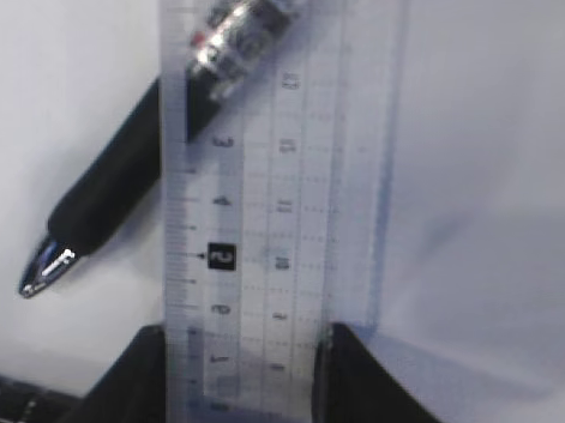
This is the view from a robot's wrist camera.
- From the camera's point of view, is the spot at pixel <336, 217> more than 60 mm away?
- yes
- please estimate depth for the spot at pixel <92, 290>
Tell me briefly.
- 115 mm or so.
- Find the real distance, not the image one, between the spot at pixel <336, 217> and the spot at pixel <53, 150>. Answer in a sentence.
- It comes to 53 mm.
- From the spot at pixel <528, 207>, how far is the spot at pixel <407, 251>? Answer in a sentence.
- That's roughly 22 mm.
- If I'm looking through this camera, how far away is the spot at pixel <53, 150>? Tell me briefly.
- Roughly 107 mm.
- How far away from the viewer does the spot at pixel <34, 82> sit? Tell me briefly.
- 103 mm from the camera.
